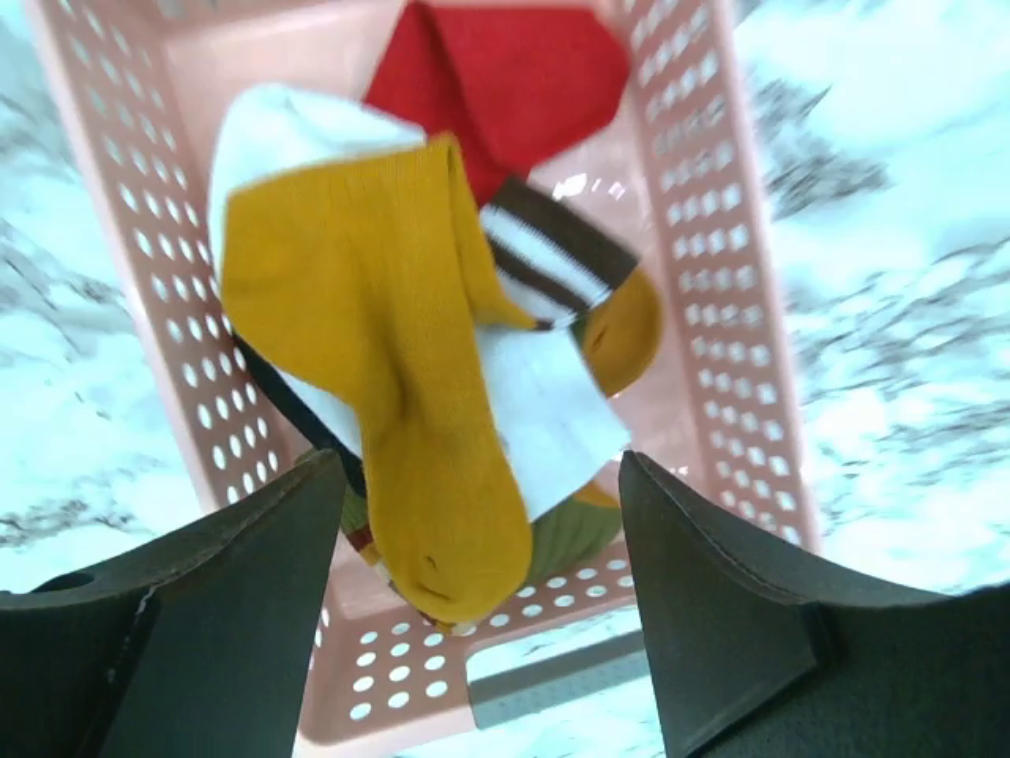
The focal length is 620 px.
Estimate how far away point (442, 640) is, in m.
0.263
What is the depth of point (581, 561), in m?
0.281
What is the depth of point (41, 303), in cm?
26.2
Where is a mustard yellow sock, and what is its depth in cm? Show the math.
Location: (359, 280)
Edges: (315, 168), (503, 599)
Size in the image = sqrt((503 - 315)^2 + (599 - 168)^2) = 470 px
Actual size ≈ 16.6 cm
Depth = focal length * actual size / size in the image = 620 * 16.6 / 470 = 21.9 cm
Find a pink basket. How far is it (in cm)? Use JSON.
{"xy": [145, 71], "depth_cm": 23.0}
